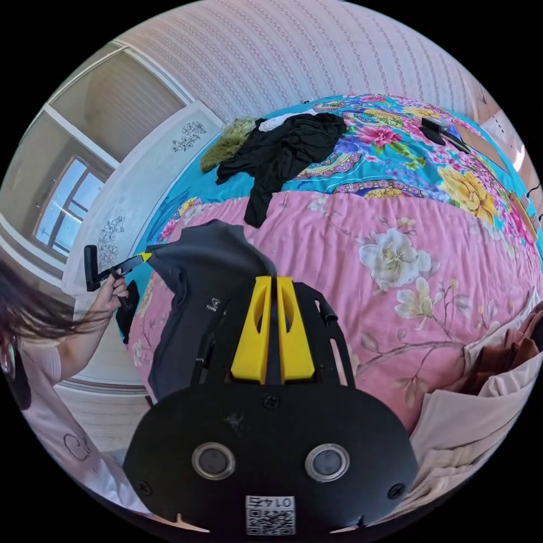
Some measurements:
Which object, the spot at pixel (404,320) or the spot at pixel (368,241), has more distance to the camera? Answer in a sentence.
It would be the spot at pixel (368,241).
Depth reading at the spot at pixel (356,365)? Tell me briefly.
Roughly 8.1 inches from the viewpoint.
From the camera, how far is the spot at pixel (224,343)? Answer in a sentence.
The camera is 2.7 inches from the spot at pixel (224,343).
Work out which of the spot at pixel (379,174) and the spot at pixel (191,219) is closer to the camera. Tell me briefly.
The spot at pixel (379,174), I think.
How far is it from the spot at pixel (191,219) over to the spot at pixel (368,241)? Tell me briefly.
Straight line: 25.6 inches.
